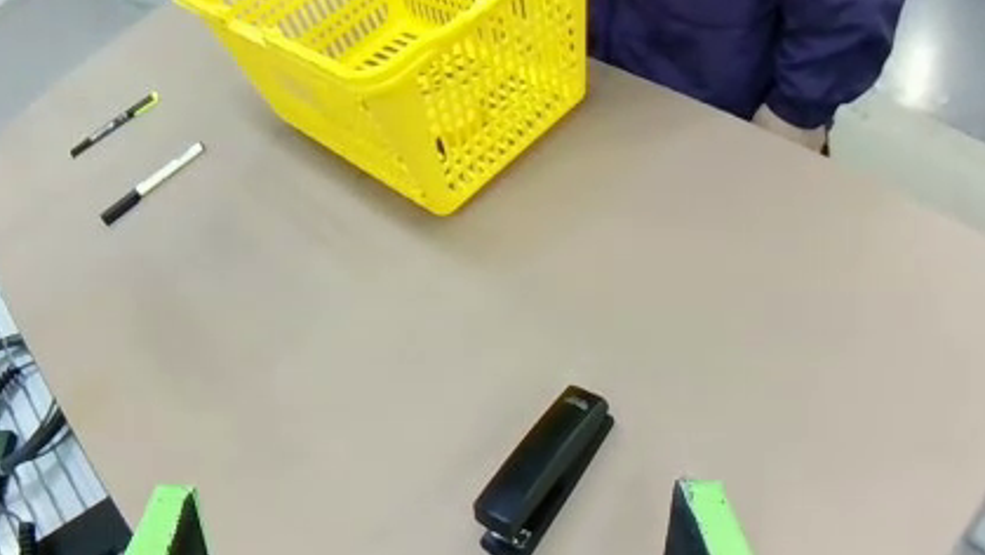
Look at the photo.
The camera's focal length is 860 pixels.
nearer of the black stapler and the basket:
the black stapler
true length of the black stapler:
0.120 m
